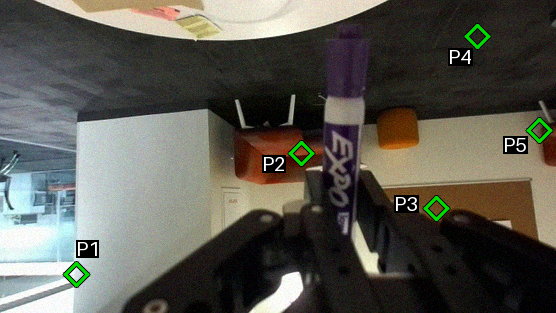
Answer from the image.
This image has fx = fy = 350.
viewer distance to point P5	14 feet
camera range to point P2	14 feet
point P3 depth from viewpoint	14 feet
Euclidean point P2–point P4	8 feet
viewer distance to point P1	12 feet
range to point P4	8 feet
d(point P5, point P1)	18 feet
